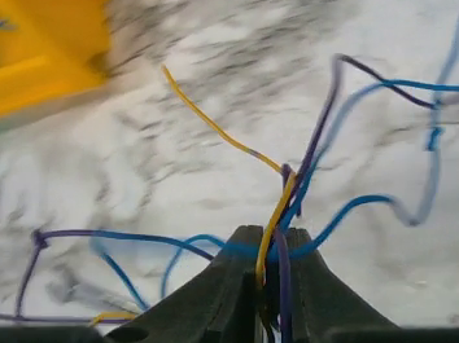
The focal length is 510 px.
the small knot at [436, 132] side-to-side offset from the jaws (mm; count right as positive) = 71
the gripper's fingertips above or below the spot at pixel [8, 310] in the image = above
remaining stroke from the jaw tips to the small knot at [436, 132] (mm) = 81
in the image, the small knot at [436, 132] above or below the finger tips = above
